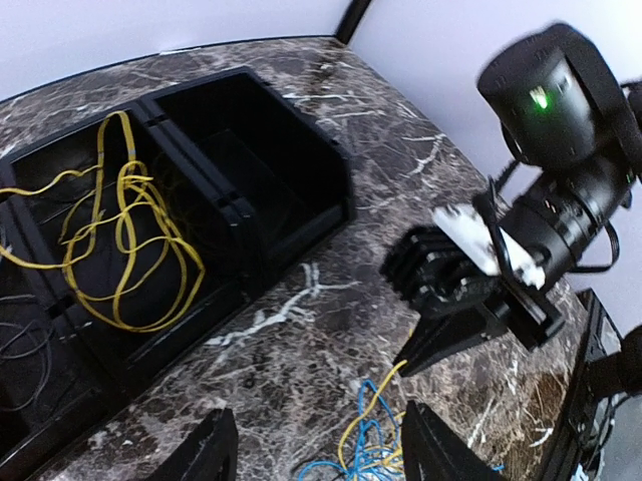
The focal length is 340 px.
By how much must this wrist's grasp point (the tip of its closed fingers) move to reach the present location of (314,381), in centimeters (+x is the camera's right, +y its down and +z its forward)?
(-0.1, 5.5, 16.3)

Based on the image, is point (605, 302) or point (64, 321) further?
point (605, 302)

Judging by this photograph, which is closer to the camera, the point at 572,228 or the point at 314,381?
the point at 572,228

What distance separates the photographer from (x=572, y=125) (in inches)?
5.19

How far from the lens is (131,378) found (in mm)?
172

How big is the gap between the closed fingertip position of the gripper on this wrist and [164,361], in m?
0.137

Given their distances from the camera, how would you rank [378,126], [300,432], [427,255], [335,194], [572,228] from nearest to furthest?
[427,255]
[572,228]
[300,432]
[335,194]
[378,126]

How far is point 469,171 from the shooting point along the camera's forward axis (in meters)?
0.513

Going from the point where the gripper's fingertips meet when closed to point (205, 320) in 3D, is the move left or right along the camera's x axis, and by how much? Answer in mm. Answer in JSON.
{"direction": "left", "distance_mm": 72}

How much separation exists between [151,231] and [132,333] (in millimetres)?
86

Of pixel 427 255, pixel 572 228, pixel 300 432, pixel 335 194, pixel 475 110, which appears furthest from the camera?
pixel 475 110

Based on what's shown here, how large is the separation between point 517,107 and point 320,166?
7.31 inches

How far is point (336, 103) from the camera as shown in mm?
464

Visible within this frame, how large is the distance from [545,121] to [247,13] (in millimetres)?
502

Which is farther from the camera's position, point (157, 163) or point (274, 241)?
point (274, 241)

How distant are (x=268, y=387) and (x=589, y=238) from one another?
240 mm

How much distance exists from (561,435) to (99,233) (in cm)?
55.5

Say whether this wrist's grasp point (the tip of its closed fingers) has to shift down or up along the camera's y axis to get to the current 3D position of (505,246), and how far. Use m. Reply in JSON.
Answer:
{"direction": "up", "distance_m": 0.052}

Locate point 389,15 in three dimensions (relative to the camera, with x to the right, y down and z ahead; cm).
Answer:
(15.4, -45.2, 57.4)

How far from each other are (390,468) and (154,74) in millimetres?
492

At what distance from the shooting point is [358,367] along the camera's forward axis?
10.83 inches

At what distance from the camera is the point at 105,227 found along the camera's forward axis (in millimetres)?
248

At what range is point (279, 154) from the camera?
327mm

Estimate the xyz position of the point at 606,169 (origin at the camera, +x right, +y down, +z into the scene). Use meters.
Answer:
(0.173, -0.042, 0.148)

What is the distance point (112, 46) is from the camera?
356 millimetres

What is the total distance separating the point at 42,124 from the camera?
0.891ft

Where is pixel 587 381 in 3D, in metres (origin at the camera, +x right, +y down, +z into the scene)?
(0.394, 0.200, 0.355)
